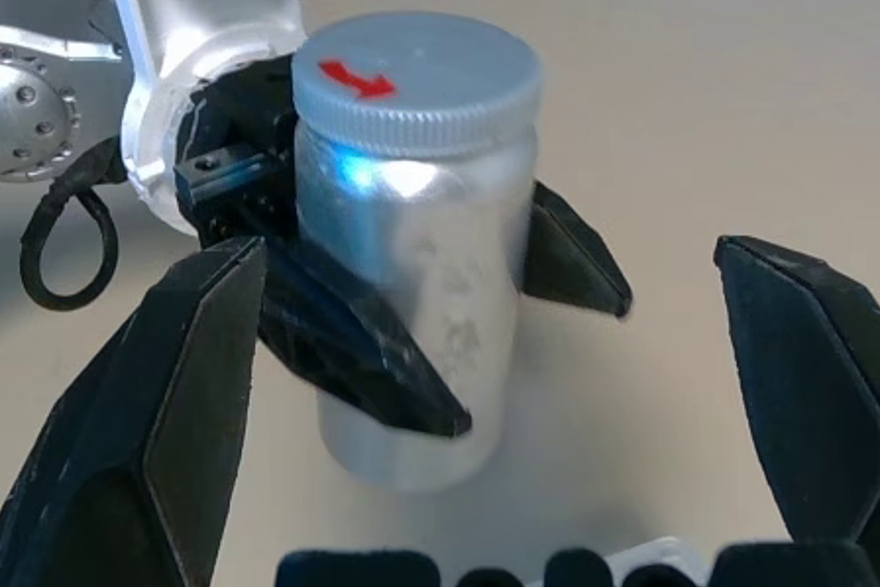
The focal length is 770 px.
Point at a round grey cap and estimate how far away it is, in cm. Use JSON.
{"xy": [417, 83], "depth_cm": 16.1}
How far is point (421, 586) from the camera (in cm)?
6.0
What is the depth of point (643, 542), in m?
0.268
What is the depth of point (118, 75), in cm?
26.5
